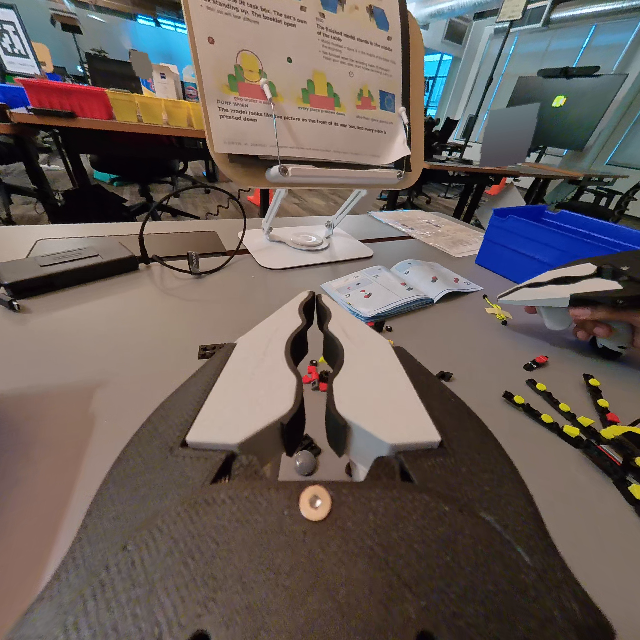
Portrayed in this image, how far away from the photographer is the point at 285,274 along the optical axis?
1.350 ft

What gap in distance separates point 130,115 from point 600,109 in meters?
6.270

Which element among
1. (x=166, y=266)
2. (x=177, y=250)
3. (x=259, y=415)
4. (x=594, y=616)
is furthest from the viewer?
(x=177, y=250)

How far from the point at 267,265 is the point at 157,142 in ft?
5.000

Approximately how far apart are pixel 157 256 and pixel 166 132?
1.244 m

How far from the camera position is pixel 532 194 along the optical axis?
11.383 ft

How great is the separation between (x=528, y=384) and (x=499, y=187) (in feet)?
16.656

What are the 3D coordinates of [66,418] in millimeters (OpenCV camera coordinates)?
(-187, 73, 198)

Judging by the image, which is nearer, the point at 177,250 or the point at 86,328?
the point at 86,328

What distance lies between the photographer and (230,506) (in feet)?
0.162

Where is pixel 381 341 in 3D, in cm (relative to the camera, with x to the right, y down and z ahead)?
(2.2, 0.8, 9.7)

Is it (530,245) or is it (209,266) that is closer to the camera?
(209,266)

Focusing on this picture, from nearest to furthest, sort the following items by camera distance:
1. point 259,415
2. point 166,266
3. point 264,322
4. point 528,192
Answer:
point 259,415, point 264,322, point 166,266, point 528,192

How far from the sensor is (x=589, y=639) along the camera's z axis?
3.9 centimetres

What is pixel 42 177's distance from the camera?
1.390m

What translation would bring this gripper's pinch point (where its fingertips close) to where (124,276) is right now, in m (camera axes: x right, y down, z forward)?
(-0.259, -0.043, 0.203)

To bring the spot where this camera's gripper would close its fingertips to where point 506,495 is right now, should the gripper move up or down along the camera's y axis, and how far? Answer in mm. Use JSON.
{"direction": "down", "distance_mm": 50}

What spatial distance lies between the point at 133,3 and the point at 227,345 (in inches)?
314.82

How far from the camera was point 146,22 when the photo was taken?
477.2cm

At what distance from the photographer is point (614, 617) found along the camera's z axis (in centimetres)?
14.7

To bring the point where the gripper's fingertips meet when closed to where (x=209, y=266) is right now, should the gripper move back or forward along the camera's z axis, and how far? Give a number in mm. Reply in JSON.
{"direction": "forward", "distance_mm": 250}

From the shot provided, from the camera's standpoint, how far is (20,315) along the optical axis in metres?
0.275

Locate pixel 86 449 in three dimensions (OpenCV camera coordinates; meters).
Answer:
(-0.159, 0.089, 0.183)

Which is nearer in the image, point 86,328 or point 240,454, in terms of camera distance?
point 240,454

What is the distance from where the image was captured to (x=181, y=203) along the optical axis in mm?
2757

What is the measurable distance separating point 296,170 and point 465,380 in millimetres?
307

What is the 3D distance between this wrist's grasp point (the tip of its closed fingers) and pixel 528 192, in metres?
4.623
